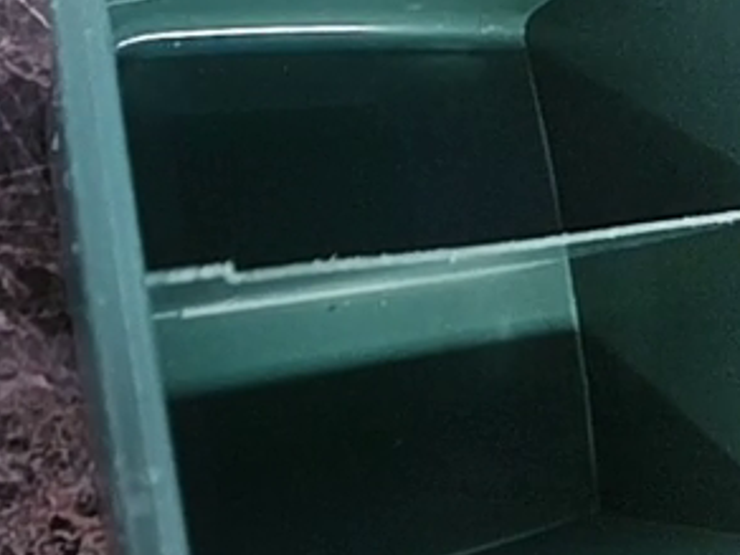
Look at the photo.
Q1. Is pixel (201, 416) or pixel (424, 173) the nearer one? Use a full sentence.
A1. Pixel (201, 416) and pixel (424, 173) differ in depth, and the closer of them is pixel (201, 416).

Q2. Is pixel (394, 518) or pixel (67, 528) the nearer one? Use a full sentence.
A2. Pixel (394, 518) and pixel (67, 528) differ in depth, and the closer of them is pixel (67, 528).

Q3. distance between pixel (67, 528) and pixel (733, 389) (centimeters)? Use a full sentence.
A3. Going straight from pixel (67, 528) to pixel (733, 389) covers 12.4 cm.

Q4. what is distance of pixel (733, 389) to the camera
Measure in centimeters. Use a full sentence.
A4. The camera's distance to pixel (733, 389) comes out to 15.2 cm.

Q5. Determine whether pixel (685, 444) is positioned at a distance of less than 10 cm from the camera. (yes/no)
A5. No

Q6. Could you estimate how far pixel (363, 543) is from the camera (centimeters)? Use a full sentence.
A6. The z-distance from the camera to pixel (363, 543) is 16.4 cm.

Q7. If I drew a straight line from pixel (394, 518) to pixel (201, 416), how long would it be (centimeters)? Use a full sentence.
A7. The distance from pixel (394, 518) to pixel (201, 416) is 4.4 cm.

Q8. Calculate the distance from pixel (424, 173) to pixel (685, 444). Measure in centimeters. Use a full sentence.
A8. Pixel (424, 173) and pixel (685, 444) sit about 7.6 cm from each other.

